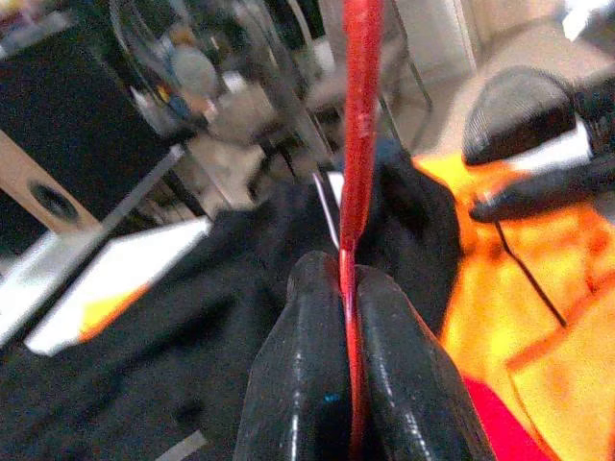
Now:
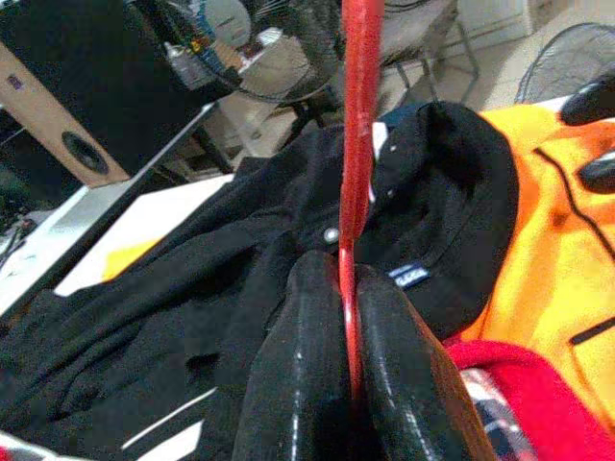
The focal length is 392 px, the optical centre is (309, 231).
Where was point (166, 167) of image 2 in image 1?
[136, 210]
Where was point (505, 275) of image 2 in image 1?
[455, 311]
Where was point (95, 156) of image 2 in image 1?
[64, 203]
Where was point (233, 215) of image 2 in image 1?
[209, 264]
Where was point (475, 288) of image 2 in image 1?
[429, 325]
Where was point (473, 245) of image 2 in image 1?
[426, 286]
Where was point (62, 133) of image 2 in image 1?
[30, 182]
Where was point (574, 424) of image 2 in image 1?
[510, 439]
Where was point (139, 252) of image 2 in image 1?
[116, 301]
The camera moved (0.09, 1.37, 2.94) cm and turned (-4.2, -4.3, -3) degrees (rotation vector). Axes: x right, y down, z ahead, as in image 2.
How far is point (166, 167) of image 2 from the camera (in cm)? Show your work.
In image 1: (136, 210)
Lens distortion: small
Without the rotation = (136, 210) rotated by (4.2, 4.3, 3) degrees = (171, 174)
Parallax in y = 174 - 167 = 7 px, too small to triangulate
Depth ≈ 92.1 cm
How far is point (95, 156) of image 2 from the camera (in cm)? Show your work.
In image 1: (64, 203)
Lens distortion: small
Without the rotation = (64, 203) rotated by (4.2, 4.3, 3) degrees = (104, 164)
Parallax in x = 104 - 95 = 9 px, too small to triangulate
Depth ≈ 83.9 cm
